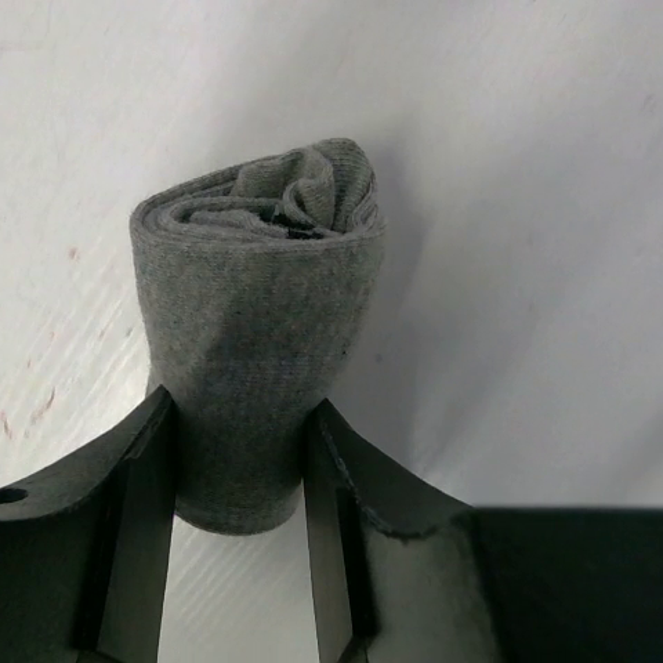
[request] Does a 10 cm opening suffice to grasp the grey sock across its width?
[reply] yes
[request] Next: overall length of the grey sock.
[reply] about 8.8 cm
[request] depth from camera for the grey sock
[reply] about 10.0 cm
